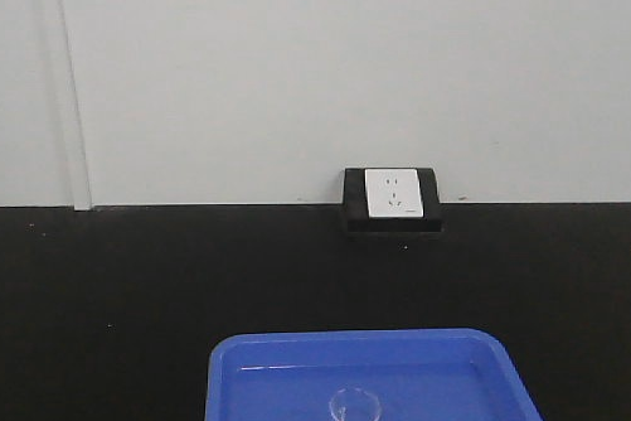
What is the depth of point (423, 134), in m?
1.00
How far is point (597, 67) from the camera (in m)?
0.96
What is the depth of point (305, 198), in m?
1.05
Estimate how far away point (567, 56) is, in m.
0.96
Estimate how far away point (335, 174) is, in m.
1.03
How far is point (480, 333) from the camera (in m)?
0.73
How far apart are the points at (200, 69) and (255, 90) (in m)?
0.09
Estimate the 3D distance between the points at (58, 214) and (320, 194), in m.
0.44
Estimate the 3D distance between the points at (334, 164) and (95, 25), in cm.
43.1
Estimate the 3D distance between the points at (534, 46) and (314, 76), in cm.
34.1
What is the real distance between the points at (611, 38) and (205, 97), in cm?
62.8
